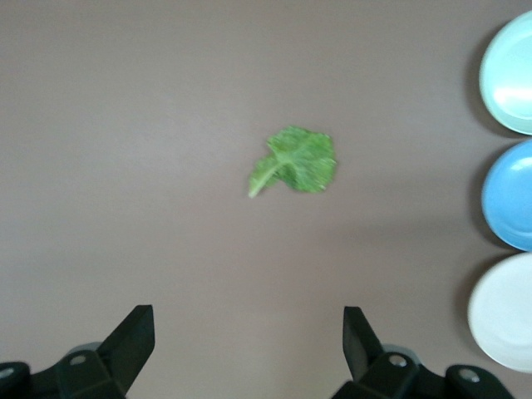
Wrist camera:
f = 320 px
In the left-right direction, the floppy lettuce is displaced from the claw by 7.0 cm right.
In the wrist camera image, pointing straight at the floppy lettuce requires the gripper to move up.
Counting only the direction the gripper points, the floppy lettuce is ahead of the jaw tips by 42.4 cm.
